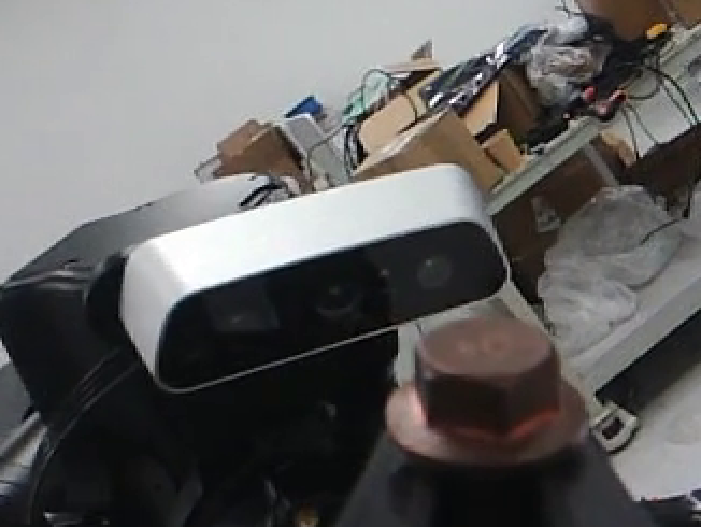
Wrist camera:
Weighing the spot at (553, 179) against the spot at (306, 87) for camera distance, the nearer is the spot at (553, 179).
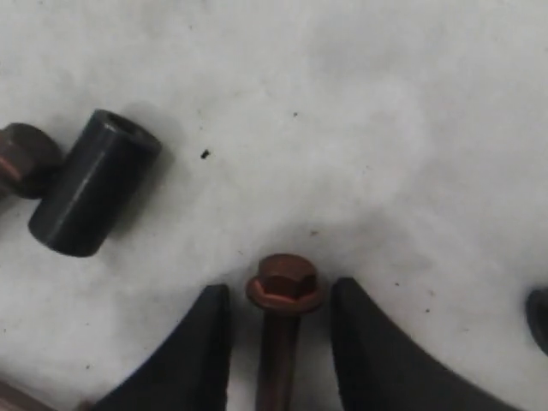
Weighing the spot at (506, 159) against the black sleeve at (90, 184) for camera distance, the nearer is the black sleeve at (90, 184).
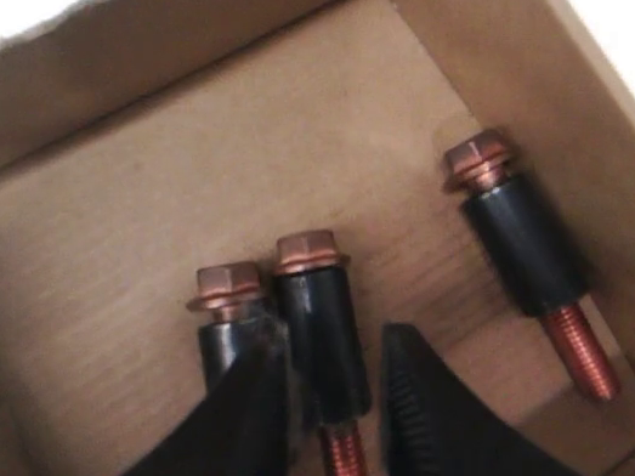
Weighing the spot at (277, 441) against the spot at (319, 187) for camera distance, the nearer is the spot at (277, 441).
